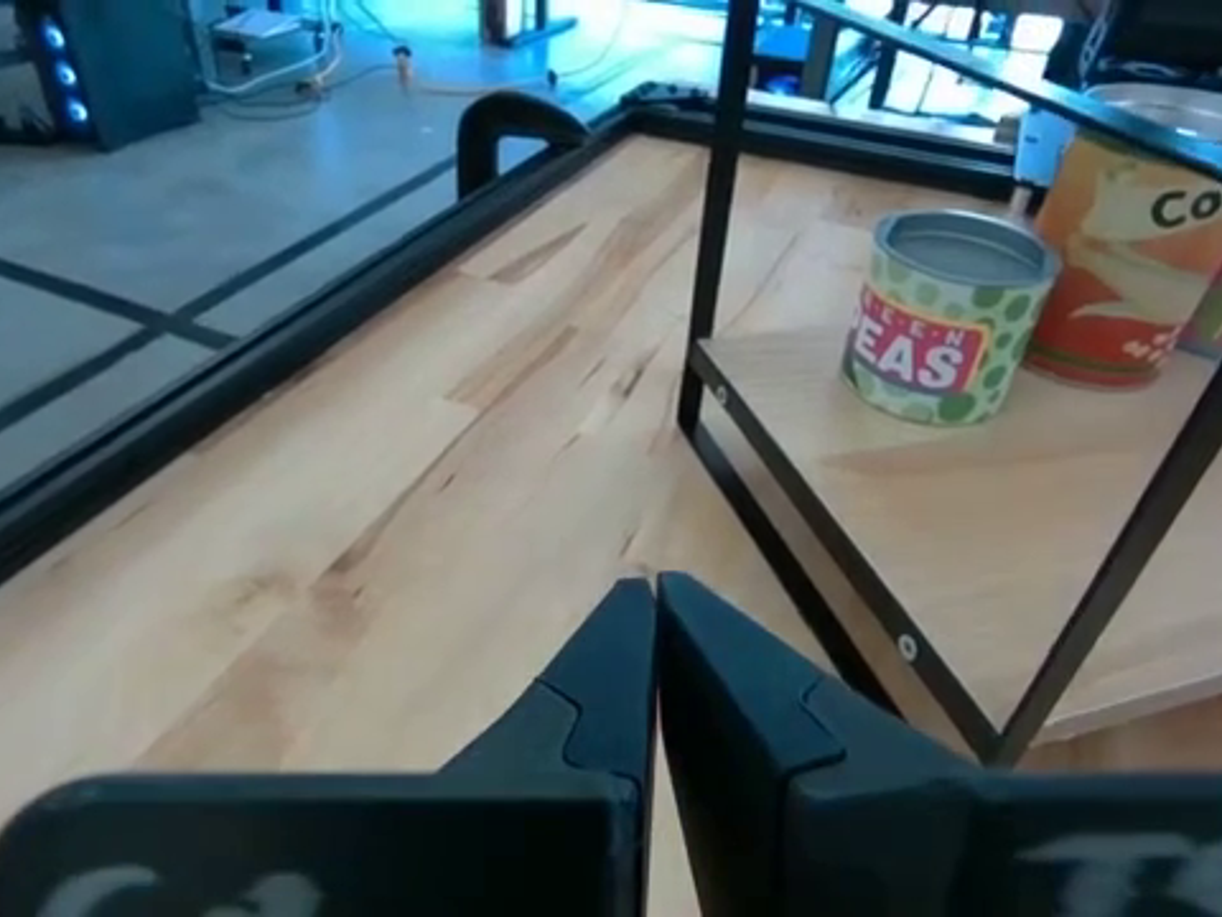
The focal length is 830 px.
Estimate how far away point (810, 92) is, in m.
1.847
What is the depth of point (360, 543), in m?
0.309
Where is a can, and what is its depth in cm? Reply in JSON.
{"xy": [963, 268], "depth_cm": 29.3}
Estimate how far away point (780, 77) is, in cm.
224.7
